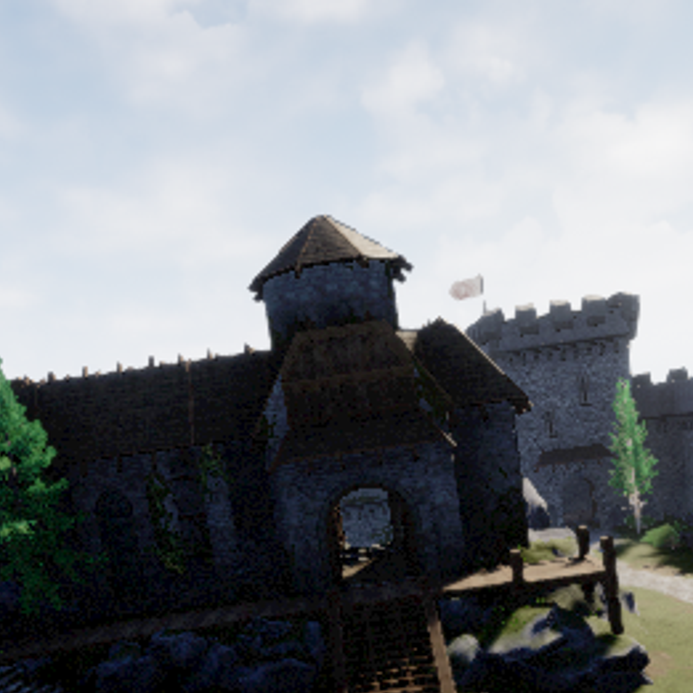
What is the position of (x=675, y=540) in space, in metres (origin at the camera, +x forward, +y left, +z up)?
(49.17, -19.84, -11.63)

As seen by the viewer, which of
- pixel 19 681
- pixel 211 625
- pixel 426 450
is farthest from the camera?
pixel 426 450

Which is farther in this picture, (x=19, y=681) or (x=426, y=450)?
(x=426, y=450)

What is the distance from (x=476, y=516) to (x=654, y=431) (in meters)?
40.4

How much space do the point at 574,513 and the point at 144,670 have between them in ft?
171

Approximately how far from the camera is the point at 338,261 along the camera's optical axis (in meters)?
33.0

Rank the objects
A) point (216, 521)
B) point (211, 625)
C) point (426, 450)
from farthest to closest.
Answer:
point (216, 521), point (426, 450), point (211, 625)

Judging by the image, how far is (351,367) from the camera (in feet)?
97.1

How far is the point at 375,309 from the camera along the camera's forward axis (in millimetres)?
33480

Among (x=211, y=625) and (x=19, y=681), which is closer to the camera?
(x=19, y=681)

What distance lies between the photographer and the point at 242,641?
25250mm

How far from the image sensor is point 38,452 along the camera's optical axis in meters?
30.5

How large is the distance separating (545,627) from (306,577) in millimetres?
8605

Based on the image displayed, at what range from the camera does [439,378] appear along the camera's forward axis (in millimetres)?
32717

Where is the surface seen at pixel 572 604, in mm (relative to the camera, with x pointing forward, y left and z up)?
(28632, -8028, -9085)

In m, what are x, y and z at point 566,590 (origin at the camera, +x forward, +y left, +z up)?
(29.21, -7.97, -8.77)

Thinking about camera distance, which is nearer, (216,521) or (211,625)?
(211,625)

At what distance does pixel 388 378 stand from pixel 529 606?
29.7 feet

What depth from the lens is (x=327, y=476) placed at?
29155 millimetres

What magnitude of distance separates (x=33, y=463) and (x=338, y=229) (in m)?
14.4

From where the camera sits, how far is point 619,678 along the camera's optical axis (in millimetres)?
24555

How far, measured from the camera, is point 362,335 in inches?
1170

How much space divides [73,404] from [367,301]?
12.0 m
